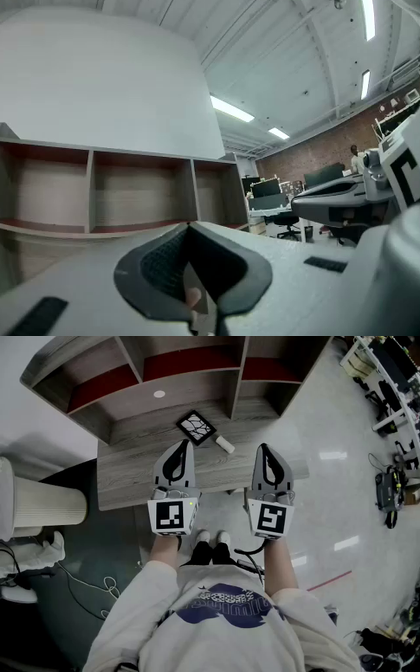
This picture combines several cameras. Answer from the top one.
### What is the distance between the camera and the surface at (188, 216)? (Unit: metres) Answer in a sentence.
In camera coordinates, the surface at (188, 216) has a depth of 0.441 m.

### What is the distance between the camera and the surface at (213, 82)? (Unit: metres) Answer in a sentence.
In camera coordinates, the surface at (213, 82) has a depth of 1.973 m.

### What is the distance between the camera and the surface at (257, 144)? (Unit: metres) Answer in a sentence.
In camera coordinates, the surface at (257, 144) has a depth of 4.906 m.

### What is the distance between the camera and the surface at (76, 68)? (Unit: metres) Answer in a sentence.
In camera coordinates, the surface at (76, 68) has a depth of 0.324 m.

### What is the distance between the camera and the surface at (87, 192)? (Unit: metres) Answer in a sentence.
In camera coordinates, the surface at (87, 192) has a depth of 0.221 m.

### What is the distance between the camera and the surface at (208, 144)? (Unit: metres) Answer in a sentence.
In camera coordinates, the surface at (208, 144) has a depth of 0.743 m.

